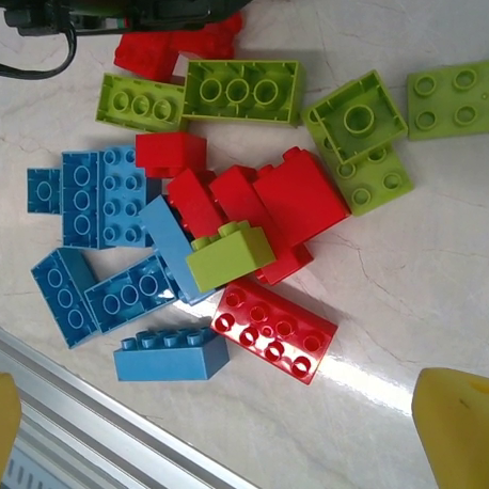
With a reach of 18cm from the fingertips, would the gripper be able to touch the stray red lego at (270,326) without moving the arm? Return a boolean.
True

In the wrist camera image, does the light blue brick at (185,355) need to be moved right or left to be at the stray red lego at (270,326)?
right

